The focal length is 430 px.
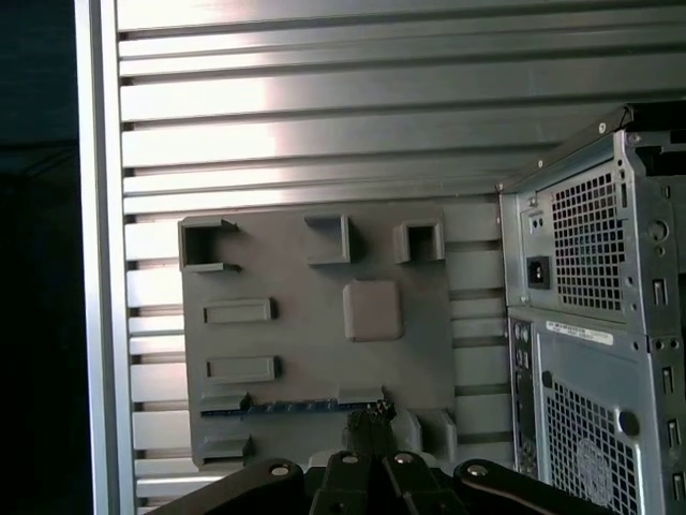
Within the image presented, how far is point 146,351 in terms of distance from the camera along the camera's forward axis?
1.174 ft

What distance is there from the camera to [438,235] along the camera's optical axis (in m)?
0.311

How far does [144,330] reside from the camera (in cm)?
35.9

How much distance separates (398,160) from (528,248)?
12.6cm

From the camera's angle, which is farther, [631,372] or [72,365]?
[72,365]

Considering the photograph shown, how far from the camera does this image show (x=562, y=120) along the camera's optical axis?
0.355m

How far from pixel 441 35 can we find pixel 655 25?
0.181 meters

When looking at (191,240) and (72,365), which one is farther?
(72,365)

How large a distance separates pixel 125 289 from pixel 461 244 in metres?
0.287

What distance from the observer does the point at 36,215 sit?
1.167 m

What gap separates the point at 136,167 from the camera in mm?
365

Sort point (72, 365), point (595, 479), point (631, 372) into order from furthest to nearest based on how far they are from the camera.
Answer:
point (72, 365) → point (595, 479) → point (631, 372)

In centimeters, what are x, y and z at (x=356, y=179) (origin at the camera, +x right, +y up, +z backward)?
(1.3, 7.0, -35.8)

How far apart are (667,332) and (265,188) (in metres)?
0.287

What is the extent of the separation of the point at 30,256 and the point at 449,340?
125.5cm

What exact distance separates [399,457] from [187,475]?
0.300 metres

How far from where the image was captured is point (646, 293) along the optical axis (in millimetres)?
181

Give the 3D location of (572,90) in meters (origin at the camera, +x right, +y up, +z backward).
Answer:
(0.196, 0.146, -0.356)

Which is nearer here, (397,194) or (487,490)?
(487,490)

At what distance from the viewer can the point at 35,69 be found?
1206 mm

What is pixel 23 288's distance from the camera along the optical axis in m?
1.159

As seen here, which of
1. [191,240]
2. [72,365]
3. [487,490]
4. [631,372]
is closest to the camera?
[487,490]

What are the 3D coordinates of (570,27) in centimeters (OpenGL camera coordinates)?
(19.5, 20.1, -35.7)
